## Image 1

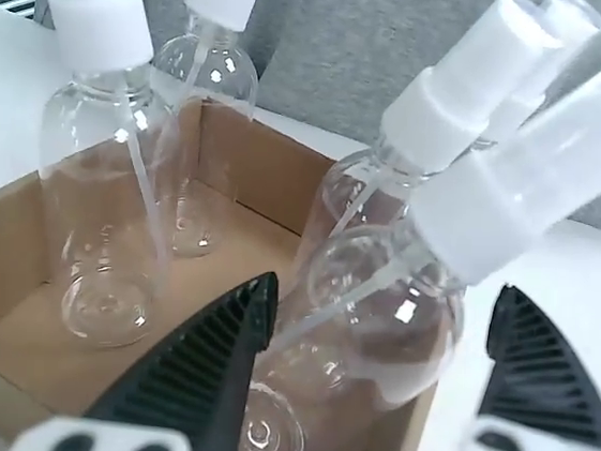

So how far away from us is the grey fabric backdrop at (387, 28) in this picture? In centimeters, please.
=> Around 27.0 centimeters
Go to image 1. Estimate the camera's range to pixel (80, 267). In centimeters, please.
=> Around 16.7 centimeters
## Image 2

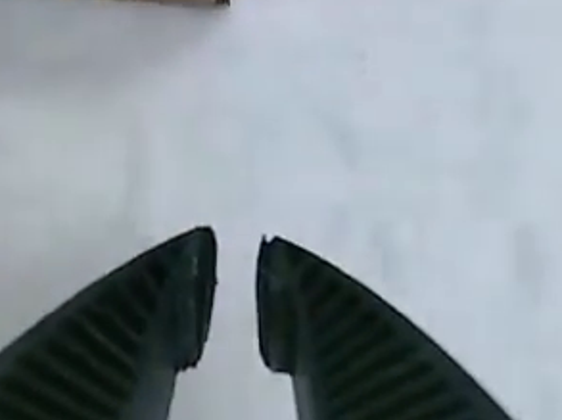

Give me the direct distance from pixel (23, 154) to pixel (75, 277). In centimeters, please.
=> Around 3.5 centimeters
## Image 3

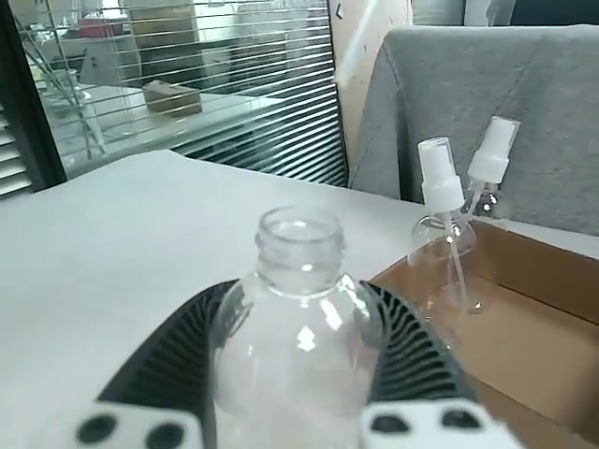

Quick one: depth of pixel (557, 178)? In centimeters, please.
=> Around 39.8 centimeters
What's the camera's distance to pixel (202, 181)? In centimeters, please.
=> Around 62.0 centimeters
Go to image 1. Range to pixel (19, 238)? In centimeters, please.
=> Around 17.9 centimeters
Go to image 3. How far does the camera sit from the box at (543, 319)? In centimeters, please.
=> Around 32.4 centimeters
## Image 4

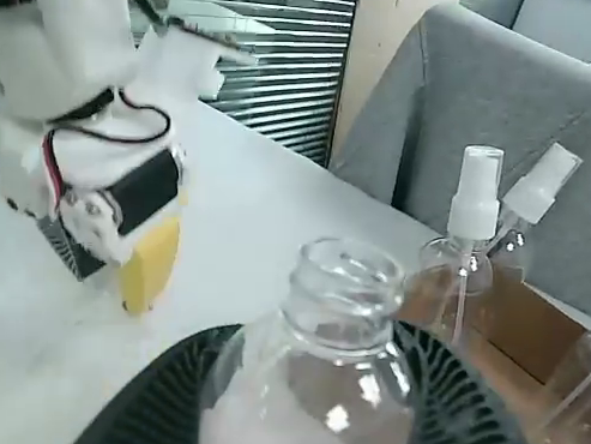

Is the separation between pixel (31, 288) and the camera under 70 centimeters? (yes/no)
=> Yes
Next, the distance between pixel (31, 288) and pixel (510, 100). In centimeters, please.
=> Around 35.9 centimeters
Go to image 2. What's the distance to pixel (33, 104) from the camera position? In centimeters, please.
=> Around 21.6 centimeters
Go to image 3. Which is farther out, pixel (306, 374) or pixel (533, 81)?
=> Pixel (533, 81)
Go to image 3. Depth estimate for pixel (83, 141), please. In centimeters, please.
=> Around 76.0 centimeters
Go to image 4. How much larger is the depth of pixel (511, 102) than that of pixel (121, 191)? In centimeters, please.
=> Around 18.8 centimeters
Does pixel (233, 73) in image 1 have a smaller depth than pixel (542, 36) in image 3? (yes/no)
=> Yes
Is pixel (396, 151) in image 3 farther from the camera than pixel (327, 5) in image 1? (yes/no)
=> Yes
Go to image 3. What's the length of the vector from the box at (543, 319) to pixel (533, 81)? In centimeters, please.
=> Around 20.9 centimeters
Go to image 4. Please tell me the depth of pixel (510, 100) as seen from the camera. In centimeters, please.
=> Around 41.8 centimeters
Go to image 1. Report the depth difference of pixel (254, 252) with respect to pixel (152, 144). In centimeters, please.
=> Around 10.5 centimeters
